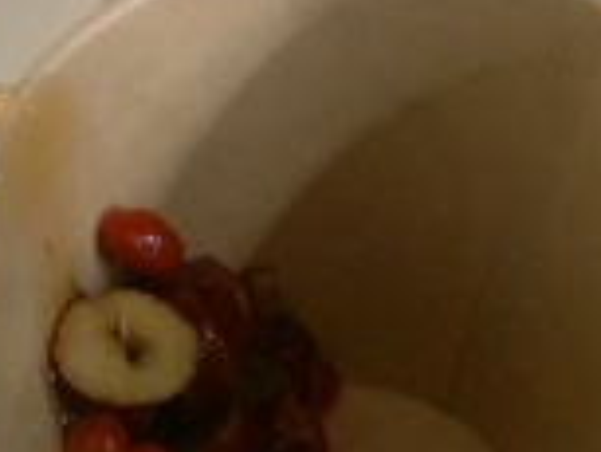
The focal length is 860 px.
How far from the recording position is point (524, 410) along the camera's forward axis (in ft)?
0.457

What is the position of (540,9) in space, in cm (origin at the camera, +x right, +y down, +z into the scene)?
(2.7, -2.4, 9.5)

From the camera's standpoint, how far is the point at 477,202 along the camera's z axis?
0.410 feet

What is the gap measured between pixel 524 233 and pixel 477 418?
0.047 metres

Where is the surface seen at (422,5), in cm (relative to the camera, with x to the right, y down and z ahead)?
(1.4, -2.6, 9.9)

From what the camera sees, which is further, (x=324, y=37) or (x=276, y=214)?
(x=276, y=214)

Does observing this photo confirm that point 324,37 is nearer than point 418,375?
Yes

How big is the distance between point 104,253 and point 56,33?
1.407 m

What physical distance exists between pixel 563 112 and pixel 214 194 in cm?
4.7

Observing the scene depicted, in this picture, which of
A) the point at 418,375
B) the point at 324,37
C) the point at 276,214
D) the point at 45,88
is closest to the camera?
the point at 45,88

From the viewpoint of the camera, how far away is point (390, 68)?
0.110 metres

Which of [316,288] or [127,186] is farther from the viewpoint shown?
[316,288]

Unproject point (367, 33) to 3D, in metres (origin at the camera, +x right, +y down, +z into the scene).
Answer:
(0.008, -0.024, 0.104)

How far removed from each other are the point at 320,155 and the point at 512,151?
0.089 feet

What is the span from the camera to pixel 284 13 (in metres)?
0.098

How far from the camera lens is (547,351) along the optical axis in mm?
127

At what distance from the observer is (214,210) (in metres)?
0.121

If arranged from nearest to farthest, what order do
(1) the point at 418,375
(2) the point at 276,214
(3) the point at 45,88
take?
(3) the point at 45,88
(2) the point at 276,214
(1) the point at 418,375

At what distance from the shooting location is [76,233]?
92mm

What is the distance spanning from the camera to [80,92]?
3.36 inches

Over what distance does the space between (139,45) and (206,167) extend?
2.6 cm

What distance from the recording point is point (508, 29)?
0.099 meters

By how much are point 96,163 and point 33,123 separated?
12 millimetres
